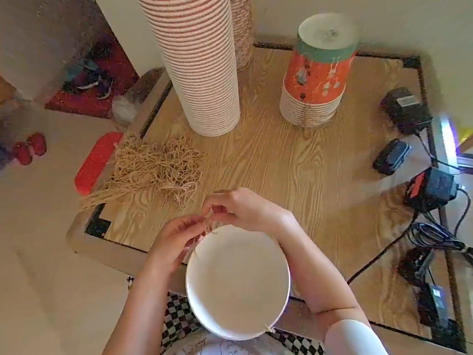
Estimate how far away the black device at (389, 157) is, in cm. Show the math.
Opposite edges: (403, 141), (379, 173)
True span ≈ 10.3 cm
Span in the image = √((403 - 379)² + (173 - 141)²) = 40 px
Focal length ≈ 200 px
Distance from the camera = focal length × true span / span in the image = 200 × 10.3 / 40 = 51.5 cm
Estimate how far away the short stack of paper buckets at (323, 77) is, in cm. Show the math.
Opposite edges: (336, 13), (303, 127)
True span ≈ 30.4 cm
Span in the image = √((336 - 303)² + (127 - 13)²) = 119 px
Distance from the camera = focal length × true span / span in the image = 200 × 30.4 / 119 = 51.1 cm
